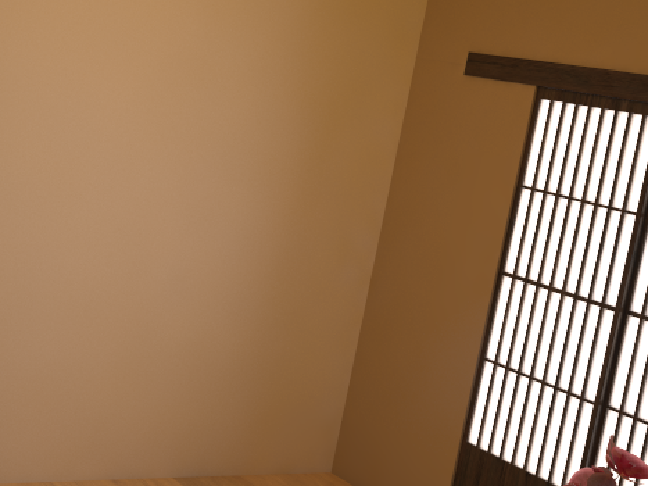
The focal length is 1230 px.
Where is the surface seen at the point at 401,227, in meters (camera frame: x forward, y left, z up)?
(5.80, -0.37, 0.08)

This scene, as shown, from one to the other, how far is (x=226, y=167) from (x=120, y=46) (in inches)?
29.1

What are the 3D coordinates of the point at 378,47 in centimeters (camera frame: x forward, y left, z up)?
(567, -25, 90)

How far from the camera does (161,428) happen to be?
17.7 feet

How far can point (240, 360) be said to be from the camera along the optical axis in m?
5.58

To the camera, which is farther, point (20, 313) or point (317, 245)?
point (317, 245)

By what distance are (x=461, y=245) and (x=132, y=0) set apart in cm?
179

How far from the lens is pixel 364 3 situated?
5.57 m

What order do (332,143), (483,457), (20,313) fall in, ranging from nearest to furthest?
(20,313) → (483,457) → (332,143)

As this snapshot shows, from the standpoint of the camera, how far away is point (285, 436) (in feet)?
19.1

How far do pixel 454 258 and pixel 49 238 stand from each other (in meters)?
1.79

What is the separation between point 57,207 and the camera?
488 cm

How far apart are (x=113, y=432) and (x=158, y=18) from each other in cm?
175

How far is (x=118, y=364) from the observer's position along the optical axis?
17.1 ft

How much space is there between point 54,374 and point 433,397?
167 centimetres

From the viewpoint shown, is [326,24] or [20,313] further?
[326,24]

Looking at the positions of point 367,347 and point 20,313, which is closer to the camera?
point 20,313

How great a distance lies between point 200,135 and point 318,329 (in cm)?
117

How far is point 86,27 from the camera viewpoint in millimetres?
4783

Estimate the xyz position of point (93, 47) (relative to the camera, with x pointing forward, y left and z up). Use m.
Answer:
(4.82, 0.91, 0.77)

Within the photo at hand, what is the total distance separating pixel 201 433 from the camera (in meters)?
5.53

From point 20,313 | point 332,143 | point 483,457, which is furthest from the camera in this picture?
point 332,143

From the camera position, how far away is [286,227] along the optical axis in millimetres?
5571
